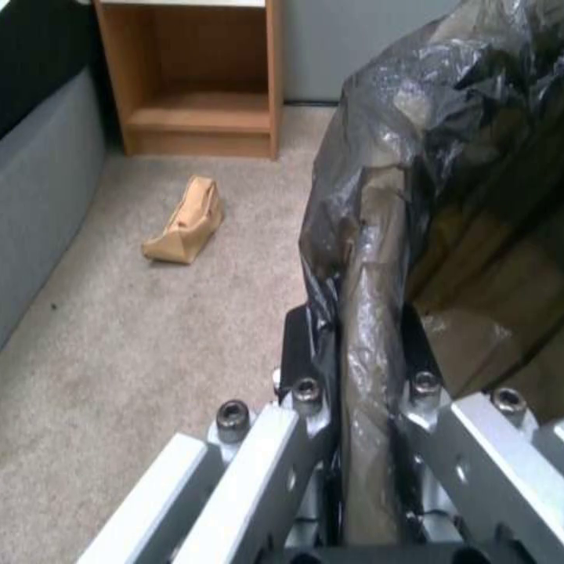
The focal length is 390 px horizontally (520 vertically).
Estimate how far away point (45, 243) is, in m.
0.674
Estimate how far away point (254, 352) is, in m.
0.595
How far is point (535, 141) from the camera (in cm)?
16.7
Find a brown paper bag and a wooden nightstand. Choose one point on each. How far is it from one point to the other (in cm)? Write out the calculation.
Brown paper bag: at (198, 216), depth ≈ 75.3 cm
Wooden nightstand: at (193, 63), depth ≈ 118.7 cm
Difference in the image plane ≈ 43.6 cm
Depth difference = 118.7 - 75.3 = 43.4 cm
Distance = sqrt(difference in the image plane^2 + depth difference^2) = sqrt(43.6^2 + 43.4^2) = 61.5 cm
